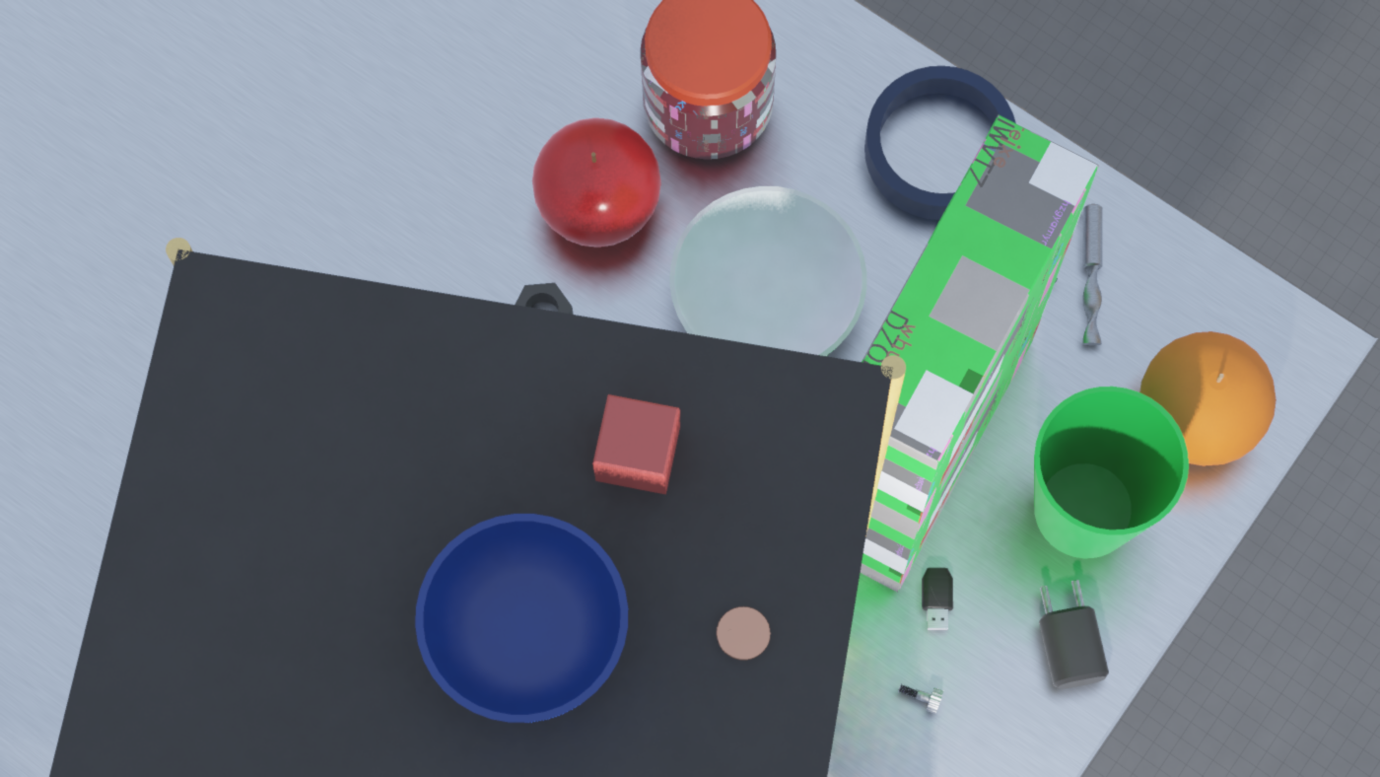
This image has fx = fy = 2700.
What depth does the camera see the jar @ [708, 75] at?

1.59 metres.

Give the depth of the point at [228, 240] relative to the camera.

1.66 metres.

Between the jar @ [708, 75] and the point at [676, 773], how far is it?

0.63 metres.

